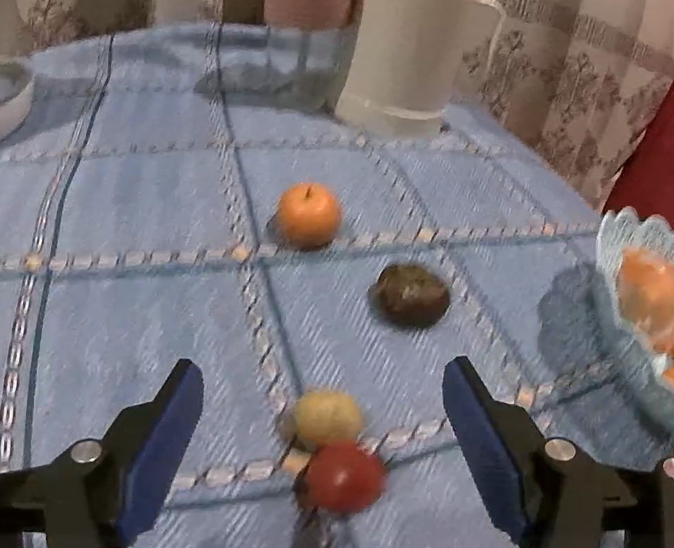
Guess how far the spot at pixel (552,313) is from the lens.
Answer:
~26.3 centimetres
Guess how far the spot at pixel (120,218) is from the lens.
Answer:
~24.7 centimetres
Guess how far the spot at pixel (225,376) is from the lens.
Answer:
~19.2 centimetres
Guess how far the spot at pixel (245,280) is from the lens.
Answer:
~23.6 centimetres
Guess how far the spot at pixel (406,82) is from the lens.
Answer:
~37.5 centimetres
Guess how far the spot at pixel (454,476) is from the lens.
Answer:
~17.3 centimetres
